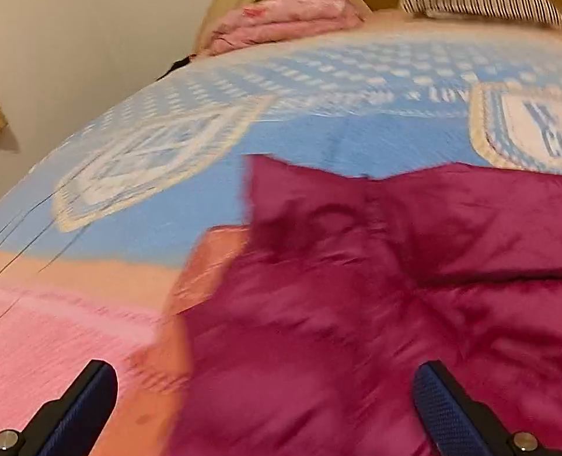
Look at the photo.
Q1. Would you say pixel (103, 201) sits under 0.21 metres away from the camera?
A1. no

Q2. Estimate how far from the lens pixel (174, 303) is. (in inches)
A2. 8.9 inches

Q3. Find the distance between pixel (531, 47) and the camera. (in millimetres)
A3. 616 millimetres

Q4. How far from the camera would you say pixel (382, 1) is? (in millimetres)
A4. 1308 millimetres

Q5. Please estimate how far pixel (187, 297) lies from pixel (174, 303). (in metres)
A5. 0.010 metres

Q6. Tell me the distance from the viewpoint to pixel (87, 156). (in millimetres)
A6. 571 millimetres

